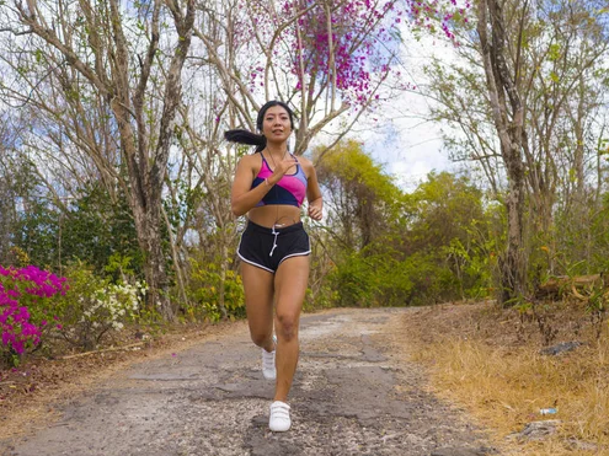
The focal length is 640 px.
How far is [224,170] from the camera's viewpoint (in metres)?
12.9

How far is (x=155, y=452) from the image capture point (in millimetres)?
3200

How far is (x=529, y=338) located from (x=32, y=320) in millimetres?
4590

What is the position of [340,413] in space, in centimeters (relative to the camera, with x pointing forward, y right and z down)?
(395, 22, 115)

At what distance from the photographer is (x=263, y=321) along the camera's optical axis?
4.07 metres

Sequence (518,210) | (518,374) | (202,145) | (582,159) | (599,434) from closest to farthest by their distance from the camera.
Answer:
(599,434) → (518,374) → (518,210) → (202,145) → (582,159)

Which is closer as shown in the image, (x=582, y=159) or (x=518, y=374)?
(x=518, y=374)

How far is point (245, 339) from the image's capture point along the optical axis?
8.18m

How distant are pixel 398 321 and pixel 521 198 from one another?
375cm

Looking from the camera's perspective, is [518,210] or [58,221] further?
[58,221]

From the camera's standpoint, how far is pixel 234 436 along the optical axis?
11.4ft

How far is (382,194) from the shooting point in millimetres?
22827

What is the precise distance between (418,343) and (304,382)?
9.20 feet

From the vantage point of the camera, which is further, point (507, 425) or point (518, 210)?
point (518, 210)

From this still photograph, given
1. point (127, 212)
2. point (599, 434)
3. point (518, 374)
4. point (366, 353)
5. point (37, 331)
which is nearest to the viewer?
point (599, 434)

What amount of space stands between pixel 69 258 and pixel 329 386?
901 centimetres

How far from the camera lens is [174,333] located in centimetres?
910

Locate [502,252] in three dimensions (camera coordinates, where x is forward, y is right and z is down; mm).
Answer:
(8473, 2639, 328)

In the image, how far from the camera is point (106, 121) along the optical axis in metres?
14.2

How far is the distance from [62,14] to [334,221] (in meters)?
13.9

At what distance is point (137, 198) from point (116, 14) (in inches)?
108

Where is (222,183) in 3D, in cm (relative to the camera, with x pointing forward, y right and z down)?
(1392, -180, -97)

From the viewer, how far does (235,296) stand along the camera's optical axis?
12.1 meters
